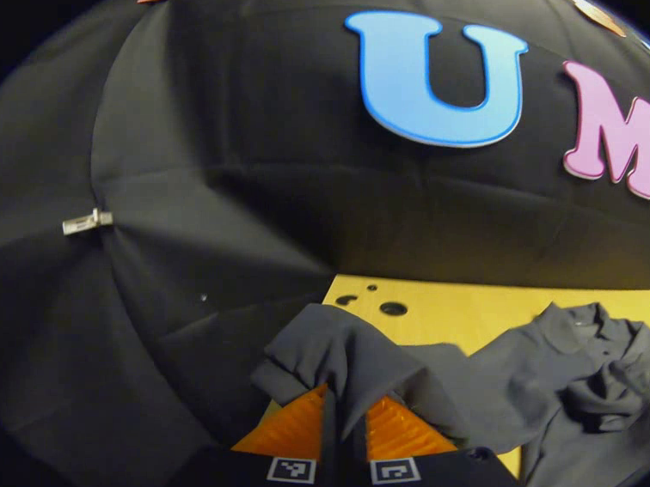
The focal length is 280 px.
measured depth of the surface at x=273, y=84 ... 41.1 centimetres
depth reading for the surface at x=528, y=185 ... 40.7 centimetres
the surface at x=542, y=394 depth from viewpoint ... 21.4 centimetres
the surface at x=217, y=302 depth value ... 55.5 centimetres
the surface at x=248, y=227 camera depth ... 56.0 centimetres
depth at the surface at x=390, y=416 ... 9.0 centimetres
